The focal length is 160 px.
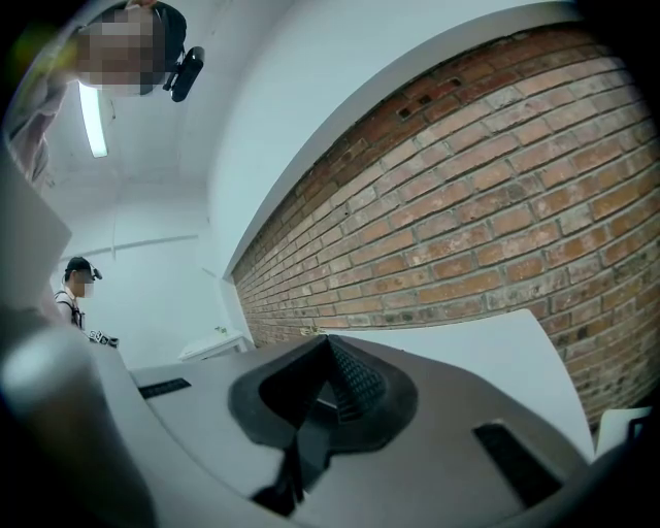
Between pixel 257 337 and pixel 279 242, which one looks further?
pixel 257 337

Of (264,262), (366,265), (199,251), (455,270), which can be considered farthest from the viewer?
(199,251)

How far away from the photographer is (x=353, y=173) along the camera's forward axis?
49.6 cm

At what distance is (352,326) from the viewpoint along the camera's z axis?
607 millimetres

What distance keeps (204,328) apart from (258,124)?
2171 mm

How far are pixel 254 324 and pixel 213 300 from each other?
70.4cm

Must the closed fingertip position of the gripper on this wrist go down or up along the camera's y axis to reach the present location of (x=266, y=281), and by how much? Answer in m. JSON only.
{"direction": "down", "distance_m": 0.098}

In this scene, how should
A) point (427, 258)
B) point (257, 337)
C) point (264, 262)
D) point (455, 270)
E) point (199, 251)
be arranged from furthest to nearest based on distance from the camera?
point (199, 251), point (257, 337), point (264, 262), point (427, 258), point (455, 270)

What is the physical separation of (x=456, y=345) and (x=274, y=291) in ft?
3.359

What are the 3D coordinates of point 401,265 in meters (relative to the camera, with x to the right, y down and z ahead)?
(0.208, 0.014, 0.440)

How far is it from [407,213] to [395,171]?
0.435 ft

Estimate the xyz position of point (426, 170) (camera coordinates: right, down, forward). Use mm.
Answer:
(254, -242, 346)

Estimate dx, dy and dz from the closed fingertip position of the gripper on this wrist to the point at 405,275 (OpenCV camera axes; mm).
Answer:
(227, -8, 330)

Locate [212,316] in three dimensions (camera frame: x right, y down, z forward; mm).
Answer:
(-1514, 706, 1647)

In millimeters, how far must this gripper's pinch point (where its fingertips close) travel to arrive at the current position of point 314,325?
743

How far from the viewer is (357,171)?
0.484 meters

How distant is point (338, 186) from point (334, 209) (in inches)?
3.56

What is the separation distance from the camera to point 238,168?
87.3cm

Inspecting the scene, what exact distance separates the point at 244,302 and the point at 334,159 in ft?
5.779

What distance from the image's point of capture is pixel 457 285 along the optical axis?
340mm

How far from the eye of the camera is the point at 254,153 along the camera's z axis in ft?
2.253

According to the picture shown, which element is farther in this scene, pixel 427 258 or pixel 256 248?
pixel 256 248

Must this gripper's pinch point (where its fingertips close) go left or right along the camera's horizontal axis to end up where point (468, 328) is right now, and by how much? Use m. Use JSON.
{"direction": "right", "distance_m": 0.349}

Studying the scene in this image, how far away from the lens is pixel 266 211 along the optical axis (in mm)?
780

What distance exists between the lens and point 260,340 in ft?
5.122

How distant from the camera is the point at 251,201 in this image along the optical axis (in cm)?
76.5

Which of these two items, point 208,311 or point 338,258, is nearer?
point 338,258
